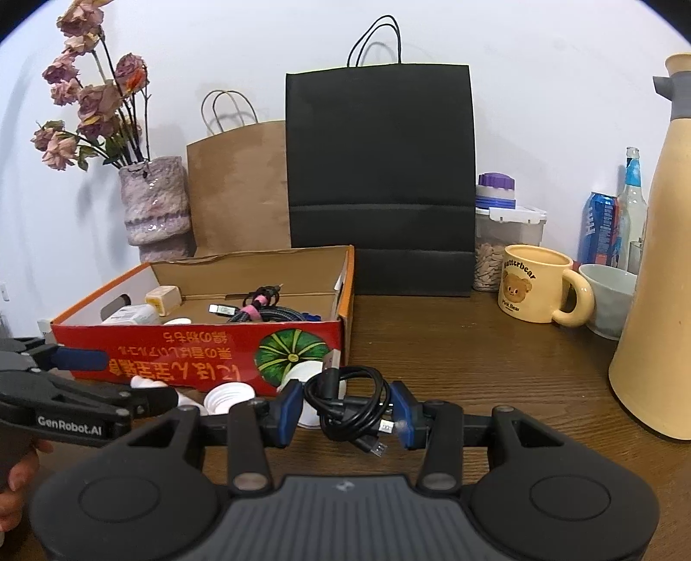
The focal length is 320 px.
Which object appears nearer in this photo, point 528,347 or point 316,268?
point 528,347

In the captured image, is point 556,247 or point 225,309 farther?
point 556,247

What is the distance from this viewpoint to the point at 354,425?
126 mm

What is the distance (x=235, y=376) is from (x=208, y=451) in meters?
0.074

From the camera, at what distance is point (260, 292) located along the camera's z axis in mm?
310

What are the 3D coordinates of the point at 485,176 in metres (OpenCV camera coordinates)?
(0.189, -0.185, 0.383)

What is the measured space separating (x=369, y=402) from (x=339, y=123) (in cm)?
37.6

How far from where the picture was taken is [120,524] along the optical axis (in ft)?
0.115

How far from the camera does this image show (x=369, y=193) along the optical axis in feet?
1.322

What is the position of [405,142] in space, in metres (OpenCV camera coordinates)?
(0.075, -0.217, 0.367)

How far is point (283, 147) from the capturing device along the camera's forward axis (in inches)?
17.52

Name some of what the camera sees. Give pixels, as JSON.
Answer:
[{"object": "black cable", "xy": [350, 400]}]

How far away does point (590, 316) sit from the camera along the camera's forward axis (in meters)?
0.293

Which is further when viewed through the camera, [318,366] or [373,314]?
[373,314]

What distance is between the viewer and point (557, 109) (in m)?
0.384

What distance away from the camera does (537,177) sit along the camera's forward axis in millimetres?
448

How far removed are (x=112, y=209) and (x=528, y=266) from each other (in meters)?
0.844

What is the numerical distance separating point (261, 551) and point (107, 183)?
847 mm
